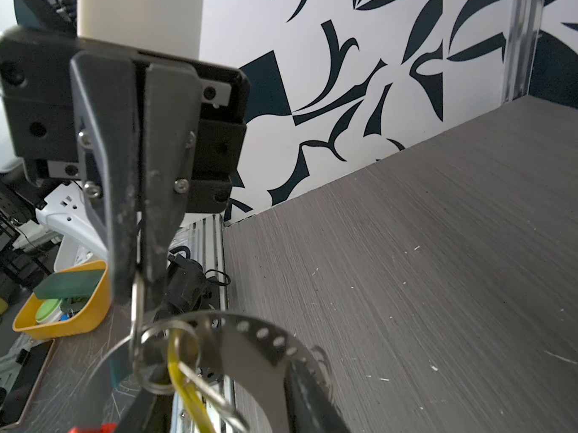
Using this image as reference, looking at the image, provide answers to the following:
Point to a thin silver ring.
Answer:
(136, 301)

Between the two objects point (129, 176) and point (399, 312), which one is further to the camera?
point (399, 312)

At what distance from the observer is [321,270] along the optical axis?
526mm

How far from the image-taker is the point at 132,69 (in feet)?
0.294

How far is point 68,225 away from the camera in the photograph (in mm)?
344

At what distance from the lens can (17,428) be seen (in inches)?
17.31

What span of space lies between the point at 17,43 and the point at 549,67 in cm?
87.4

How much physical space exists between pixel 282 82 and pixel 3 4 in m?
0.525

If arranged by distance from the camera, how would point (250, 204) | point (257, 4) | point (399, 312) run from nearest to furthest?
point (399, 312) < point (257, 4) < point (250, 204)

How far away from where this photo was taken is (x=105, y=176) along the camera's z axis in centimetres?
6.8

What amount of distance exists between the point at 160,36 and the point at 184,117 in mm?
46

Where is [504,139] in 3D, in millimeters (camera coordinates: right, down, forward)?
(396, -138, 634)

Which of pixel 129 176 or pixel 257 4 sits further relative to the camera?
pixel 257 4

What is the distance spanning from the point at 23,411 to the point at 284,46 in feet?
2.755

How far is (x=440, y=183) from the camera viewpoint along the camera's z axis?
595 millimetres

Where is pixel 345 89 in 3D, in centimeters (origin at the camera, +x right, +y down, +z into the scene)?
(11.7, -26.3, 66.0)

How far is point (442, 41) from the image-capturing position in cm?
66.0

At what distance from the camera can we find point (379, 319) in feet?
1.445
